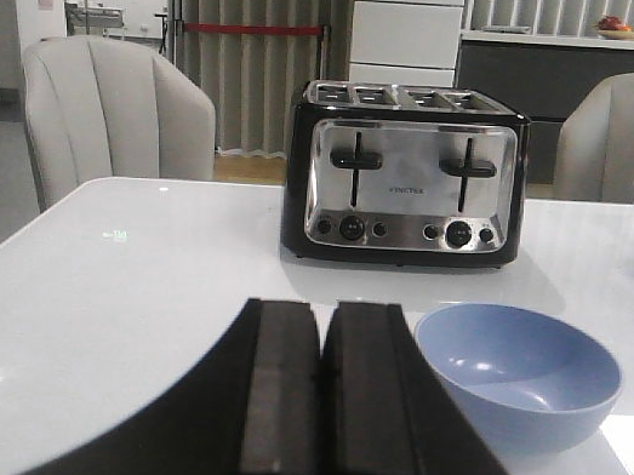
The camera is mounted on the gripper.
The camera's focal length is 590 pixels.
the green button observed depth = not in view
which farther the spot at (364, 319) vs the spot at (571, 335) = the spot at (571, 335)
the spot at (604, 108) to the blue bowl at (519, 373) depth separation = 1.161m
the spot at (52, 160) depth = 1.383m
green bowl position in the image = not in view
